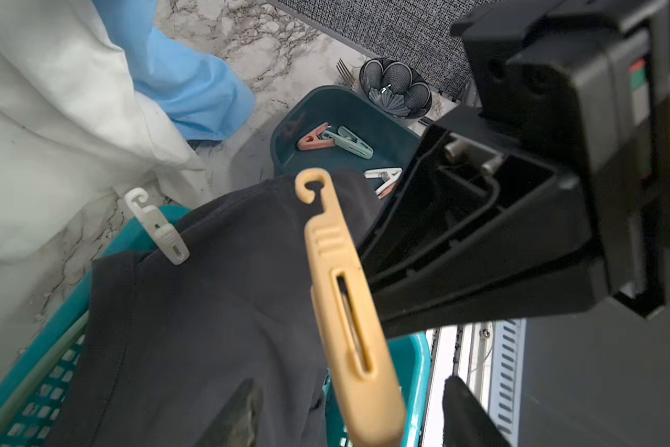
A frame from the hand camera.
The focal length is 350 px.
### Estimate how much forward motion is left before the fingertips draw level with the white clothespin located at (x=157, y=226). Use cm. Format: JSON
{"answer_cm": 14.3}

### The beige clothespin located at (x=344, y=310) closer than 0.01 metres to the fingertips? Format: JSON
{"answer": false}

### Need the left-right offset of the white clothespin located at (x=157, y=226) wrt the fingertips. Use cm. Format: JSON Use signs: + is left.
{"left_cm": 12.8}

